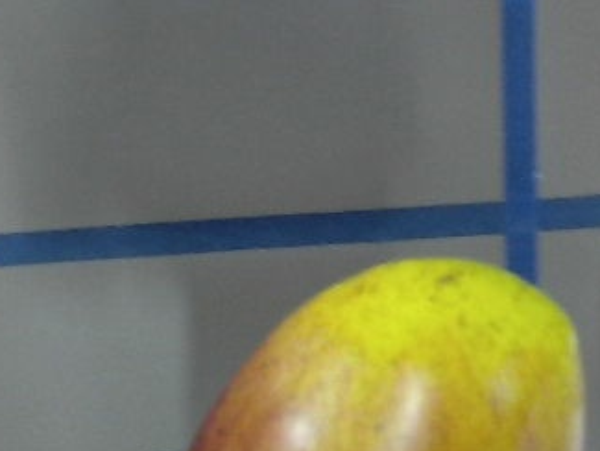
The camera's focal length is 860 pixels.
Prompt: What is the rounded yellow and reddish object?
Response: A fruit that looks like a mango

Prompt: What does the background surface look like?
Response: Plain grey with crossing blue stripes

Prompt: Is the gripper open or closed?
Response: No gripper is visible in the photo, so it can't be told.

Prompt: Of pixel x=32, y=169 and the mango seen at x=390, y=446, is the latter farther from the camera? True or false?
Response: false

